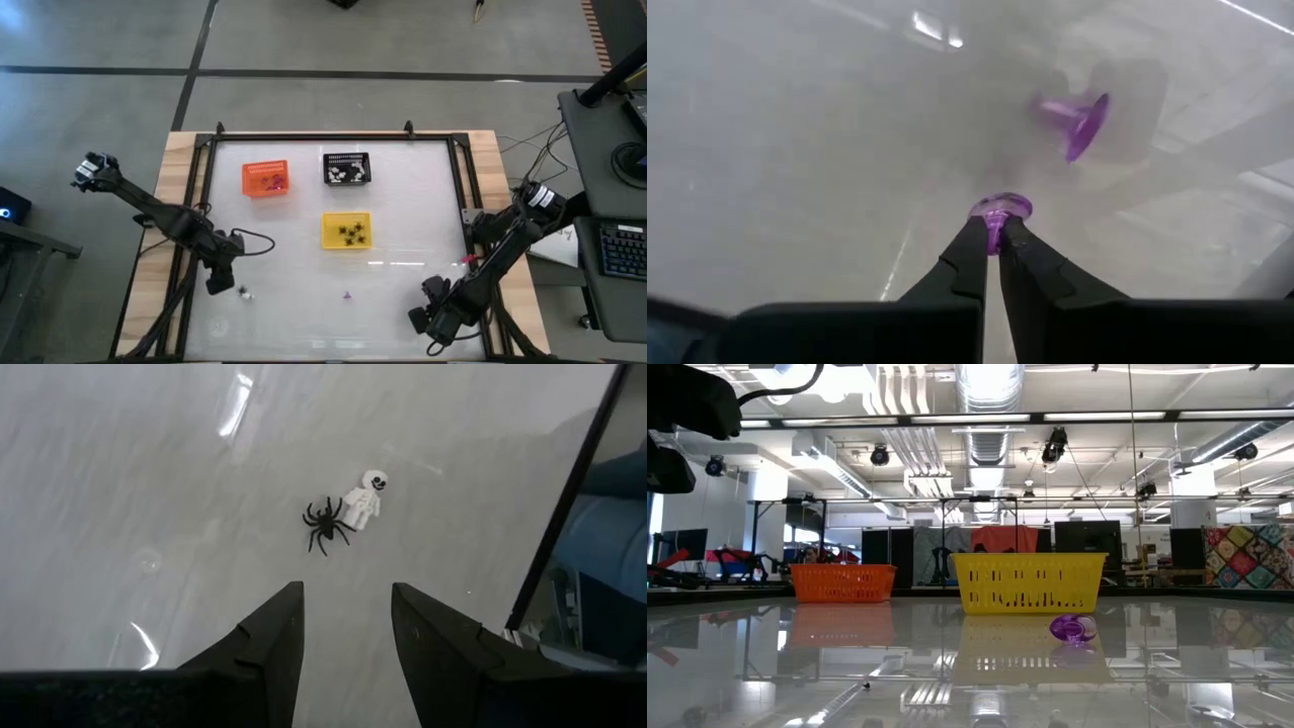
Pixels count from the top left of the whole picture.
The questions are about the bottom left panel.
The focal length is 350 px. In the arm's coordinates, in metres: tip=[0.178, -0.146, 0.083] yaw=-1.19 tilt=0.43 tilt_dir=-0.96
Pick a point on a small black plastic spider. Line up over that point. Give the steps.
Small black plastic spider: at (323, 525)
Going straight down, the gripper lands at: (268, 535)
Gap right in the image ~ 0.032 m
Gap up in the image ~ 0.004 m
Image right, in the arm's axes = (cos(yaw), sin(yaw)) = (cos(-1.19), sin(-1.19)) = (0.372, -0.928)
Image up, in the arm's axes = (-sin(yaw), cos(yaw)) = (0.928, 0.372)
Move = gap right * image right + gap up * image up = 0.032 * (0.372, -0.928) + 0.004 * (0.928, 0.372) = (0.016, -0.028) m
New position = tip + move = (0.178, -0.146) + (0.016, -0.028) = (0.194, -0.174) m
Length of the move = sqrt(0.016**2 + (-0.028)**2) = 0.032 m
Lined up to begin with (within 0.02 m)? 0.032 >= 0.02, so no
